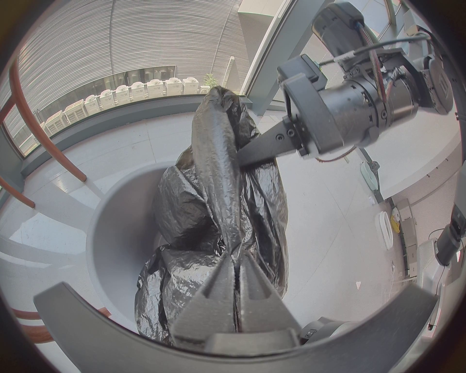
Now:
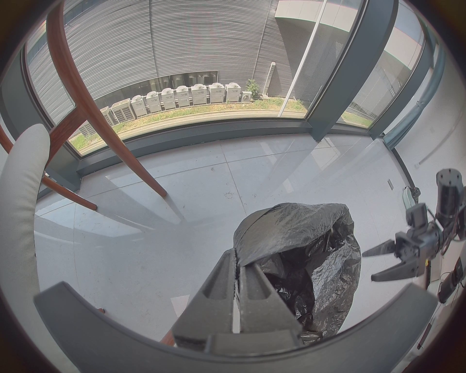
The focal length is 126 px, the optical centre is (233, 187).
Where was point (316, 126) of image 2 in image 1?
[255, 101]
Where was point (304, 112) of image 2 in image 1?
[242, 88]
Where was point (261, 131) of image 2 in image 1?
[191, 106]
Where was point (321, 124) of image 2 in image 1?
[260, 100]
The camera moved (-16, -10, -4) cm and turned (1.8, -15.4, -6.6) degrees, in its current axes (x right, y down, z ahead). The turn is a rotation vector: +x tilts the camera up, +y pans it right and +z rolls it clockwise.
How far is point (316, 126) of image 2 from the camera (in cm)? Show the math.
Same point in image 1: (255, 101)
Lens distortion: too large to triangulate
Estimated depth: about 69.5 cm
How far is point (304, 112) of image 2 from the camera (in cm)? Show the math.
Same point in image 1: (242, 88)
Lens distortion: too large to triangulate
Estimated depth: about 69.8 cm
